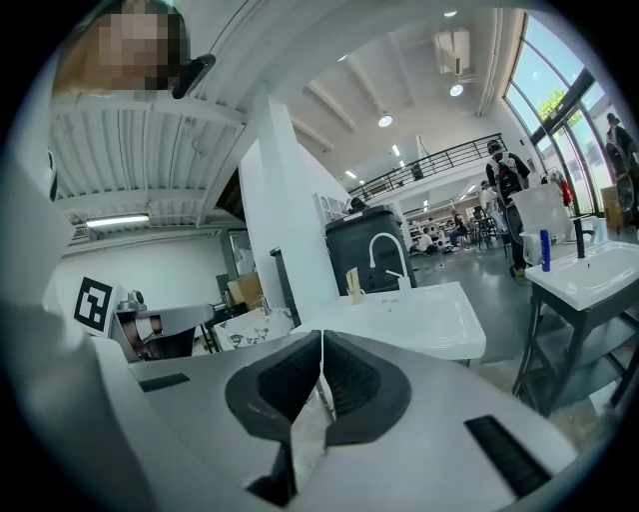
Prompt: How far from the camera would you say the white basin located at [430, 319] is? (Unit: m) Number only.
Response: 0.43

Prompt: How much more remote from the camera is pixel [206, 288] than pixel [325, 274]? (Unit: m) Number only.
Response: 2.18

Prompt: Estimate the distance between the camera and the cup located at [353, 287]. (Unit: m) Number only.
Response: 0.83

Prompt: What's the depth to pixel [374, 253]? (Unit: m) Number only.
Response: 0.98

Prompt: How far off is pixel [334, 183] from whoever took this picture? (Unit: m) Number only.
Response: 3.31

